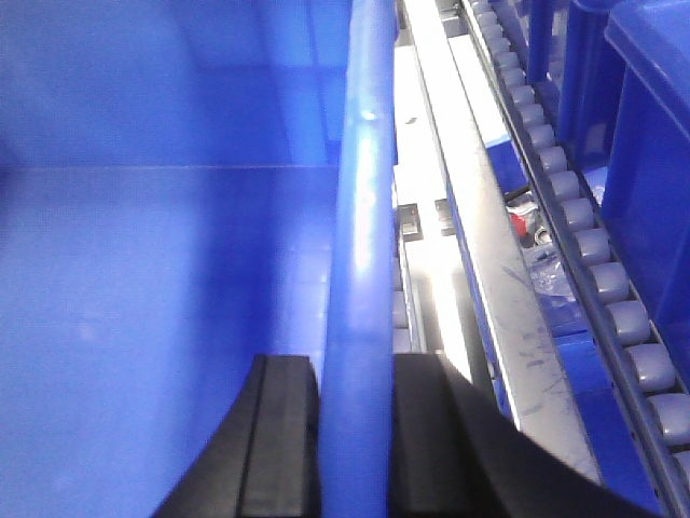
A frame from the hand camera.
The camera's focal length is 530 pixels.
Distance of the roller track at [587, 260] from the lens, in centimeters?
42.2 cm
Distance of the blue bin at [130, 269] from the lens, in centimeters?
32.0 cm
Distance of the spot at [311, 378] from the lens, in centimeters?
9.9 cm
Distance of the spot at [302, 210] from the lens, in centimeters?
33.2 cm
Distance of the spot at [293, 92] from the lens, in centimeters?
29.1 cm
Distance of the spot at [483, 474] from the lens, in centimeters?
7.1 cm
